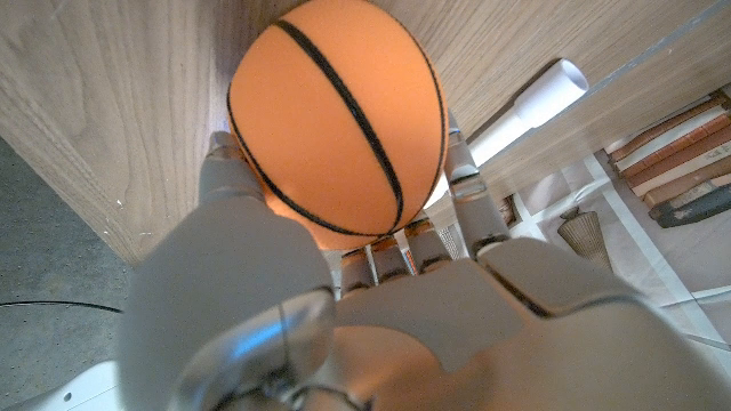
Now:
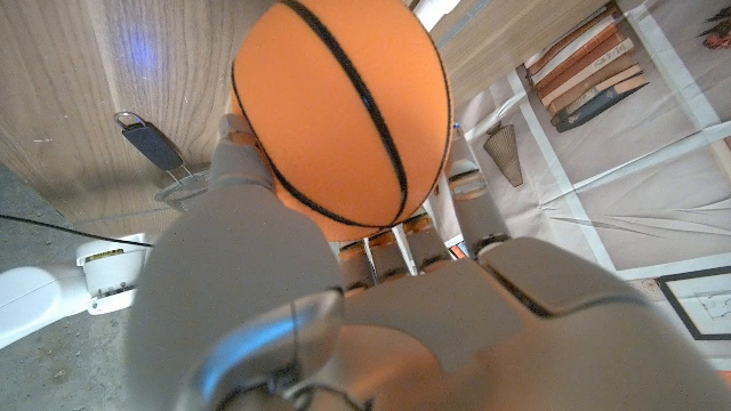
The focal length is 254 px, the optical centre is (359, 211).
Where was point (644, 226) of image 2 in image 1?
out of view
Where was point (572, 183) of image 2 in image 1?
[691, 290]
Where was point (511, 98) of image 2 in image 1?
[590, 183]
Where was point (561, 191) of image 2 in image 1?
[674, 298]
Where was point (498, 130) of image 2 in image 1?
[576, 216]
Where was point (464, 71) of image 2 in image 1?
[536, 159]
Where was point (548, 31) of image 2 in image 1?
[637, 121]
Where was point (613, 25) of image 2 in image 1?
[726, 117]
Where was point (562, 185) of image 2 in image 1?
[675, 291]
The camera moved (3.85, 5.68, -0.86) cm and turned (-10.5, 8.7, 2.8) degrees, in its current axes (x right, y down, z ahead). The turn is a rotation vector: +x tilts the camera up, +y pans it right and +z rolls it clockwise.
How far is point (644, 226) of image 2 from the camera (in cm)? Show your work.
Same point in image 1: out of view, so can't triangulate
Estimated depth ≈ 40.6 cm
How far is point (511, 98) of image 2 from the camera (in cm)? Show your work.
Same point in image 1: (590, 183)
Lens distortion: small, but non-square pixels can throw off triangulation
Estimated depth ≈ 52.5 cm
